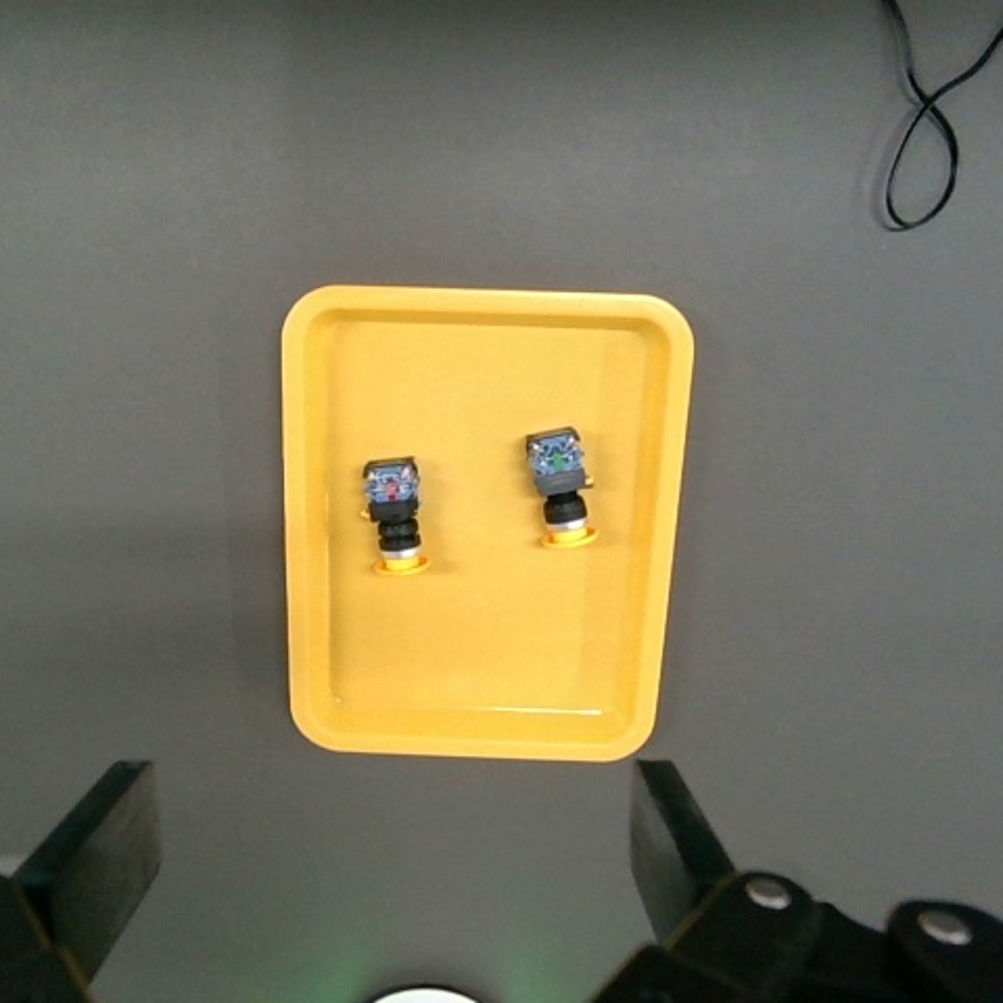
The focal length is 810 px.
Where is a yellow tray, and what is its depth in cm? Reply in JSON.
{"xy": [481, 356], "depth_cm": 54.9}
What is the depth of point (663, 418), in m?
0.531
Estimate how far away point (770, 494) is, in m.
0.567
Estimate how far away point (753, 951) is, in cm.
9.3
